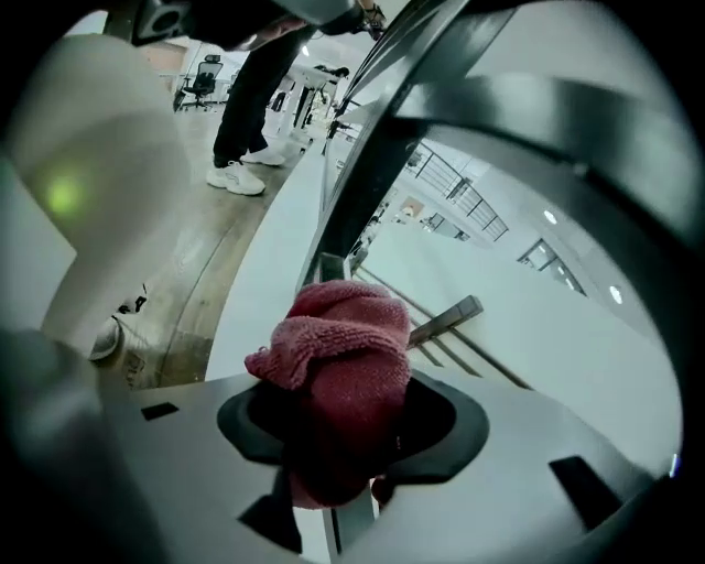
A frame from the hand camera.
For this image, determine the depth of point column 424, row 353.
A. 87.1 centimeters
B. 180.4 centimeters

B

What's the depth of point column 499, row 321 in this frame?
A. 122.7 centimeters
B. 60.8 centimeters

A

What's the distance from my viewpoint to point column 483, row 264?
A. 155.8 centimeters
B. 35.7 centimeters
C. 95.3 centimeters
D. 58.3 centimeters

A

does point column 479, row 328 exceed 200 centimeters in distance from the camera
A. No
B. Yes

A

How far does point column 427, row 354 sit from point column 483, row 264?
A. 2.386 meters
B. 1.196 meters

B

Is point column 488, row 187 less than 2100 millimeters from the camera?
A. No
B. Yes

A

